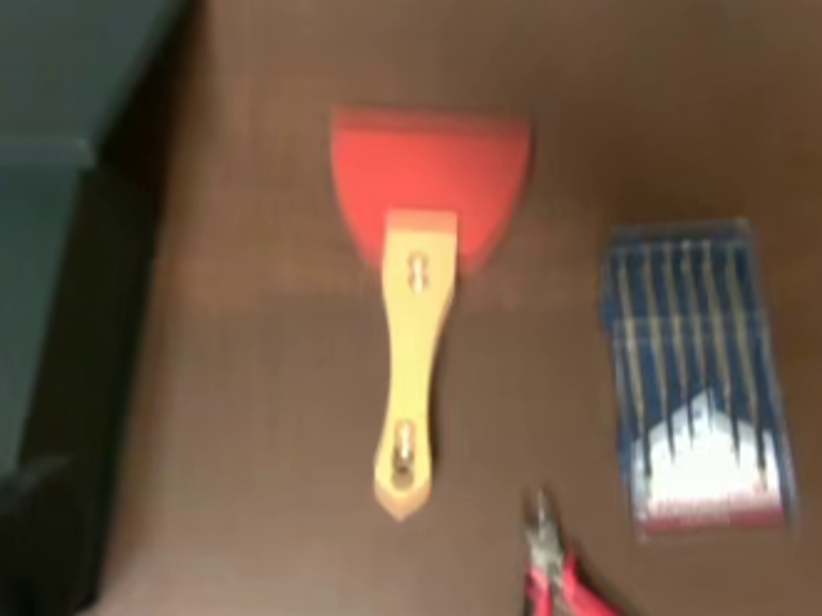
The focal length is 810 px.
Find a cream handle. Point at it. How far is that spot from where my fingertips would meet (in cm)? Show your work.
Where the fingertips would meet: at (462, 521), depth: about 9.5 cm
Cream handle: at (418, 229), depth: about 38.1 cm
Forward = object depth - fingertip depth = 38.1 - 9.5 = 28.6 cm
Right of the fingertips: about -2.1 cm
Down from the fingertips: about -3.3 cm
Straight-line distance = sqrt(forward^2 + right^2 + down^2) = sqrt(28.6^2 + (-2.1)^2 + (-3.3)^2) = 28.9 cm
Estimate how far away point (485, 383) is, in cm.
37.1
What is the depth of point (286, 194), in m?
0.402
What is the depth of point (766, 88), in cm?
42.1
